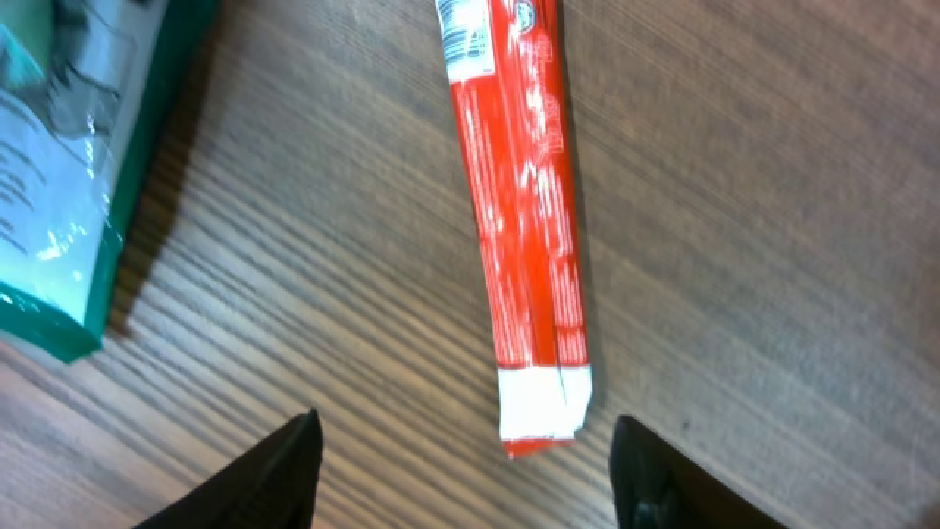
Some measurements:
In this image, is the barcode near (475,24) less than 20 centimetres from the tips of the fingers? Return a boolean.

true

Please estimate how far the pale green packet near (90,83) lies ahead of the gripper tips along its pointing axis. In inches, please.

2.6 inches along the approach axis.

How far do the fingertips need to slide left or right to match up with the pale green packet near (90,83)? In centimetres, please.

For the pale green packet near (90,83): 10.4 centimetres left.

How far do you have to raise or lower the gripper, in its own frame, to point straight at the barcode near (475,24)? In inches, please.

The TCP, moving up or down in gripper coordinates to center on the barcode near (475,24), needs to go 3.0 inches up.

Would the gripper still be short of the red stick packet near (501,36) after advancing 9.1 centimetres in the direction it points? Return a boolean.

false

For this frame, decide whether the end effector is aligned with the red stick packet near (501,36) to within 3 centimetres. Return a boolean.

false

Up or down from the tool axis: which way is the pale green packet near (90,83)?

To aim directly at the pale green packet near (90,83), the end effector must shift, in its own frame, up.

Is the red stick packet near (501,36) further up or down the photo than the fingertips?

The red stick packet near (501,36) is further up in the photo.

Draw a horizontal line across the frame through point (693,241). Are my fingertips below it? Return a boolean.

True.

